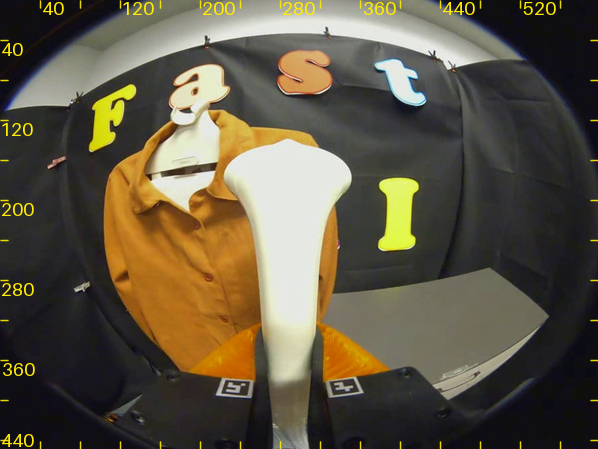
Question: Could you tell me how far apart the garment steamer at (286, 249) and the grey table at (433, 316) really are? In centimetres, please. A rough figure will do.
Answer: about 40 centimetres

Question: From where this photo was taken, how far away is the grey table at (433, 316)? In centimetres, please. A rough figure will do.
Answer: about 34 centimetres

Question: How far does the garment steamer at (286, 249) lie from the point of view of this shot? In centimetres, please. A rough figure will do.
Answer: about 12 centimetres

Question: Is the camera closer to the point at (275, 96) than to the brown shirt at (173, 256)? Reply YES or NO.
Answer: NO

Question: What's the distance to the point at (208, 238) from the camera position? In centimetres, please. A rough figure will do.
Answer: about 30 centimetres

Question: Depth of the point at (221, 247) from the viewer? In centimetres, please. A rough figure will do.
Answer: about 31 centimetres

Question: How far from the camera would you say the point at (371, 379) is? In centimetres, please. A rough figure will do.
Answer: about 6 centimetres

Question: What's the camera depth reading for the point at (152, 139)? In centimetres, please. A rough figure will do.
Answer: about 27 centimetres

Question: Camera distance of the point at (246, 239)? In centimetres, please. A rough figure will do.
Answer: about 31 centimetres

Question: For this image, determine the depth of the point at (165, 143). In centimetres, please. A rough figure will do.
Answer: about 29 centimetres

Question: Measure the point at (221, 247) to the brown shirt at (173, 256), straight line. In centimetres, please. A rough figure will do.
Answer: about 9 centimetres

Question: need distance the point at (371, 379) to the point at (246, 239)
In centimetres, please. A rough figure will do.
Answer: about 27 centimetres

